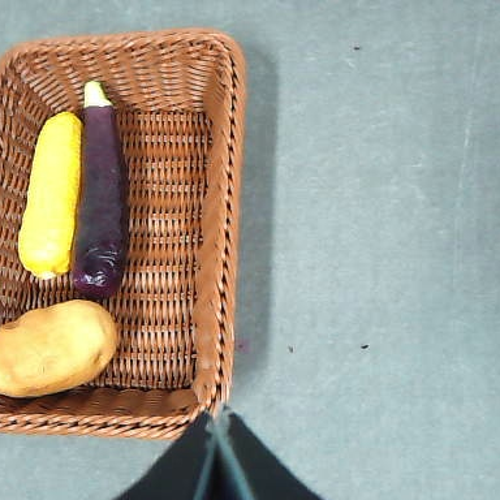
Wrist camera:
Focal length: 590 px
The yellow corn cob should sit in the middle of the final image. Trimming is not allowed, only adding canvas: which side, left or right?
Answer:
left
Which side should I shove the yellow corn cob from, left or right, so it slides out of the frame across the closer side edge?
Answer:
right
